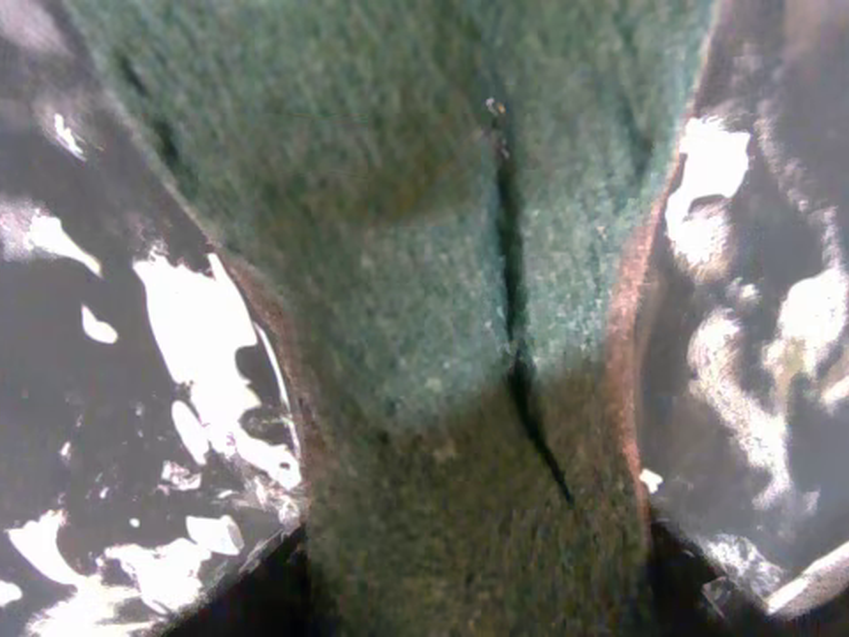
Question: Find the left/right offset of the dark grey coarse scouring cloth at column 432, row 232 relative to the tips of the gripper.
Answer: left by 0.5 cm

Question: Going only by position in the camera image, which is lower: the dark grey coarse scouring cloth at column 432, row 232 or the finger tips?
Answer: the finger tips

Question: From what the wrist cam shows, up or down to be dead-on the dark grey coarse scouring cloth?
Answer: up

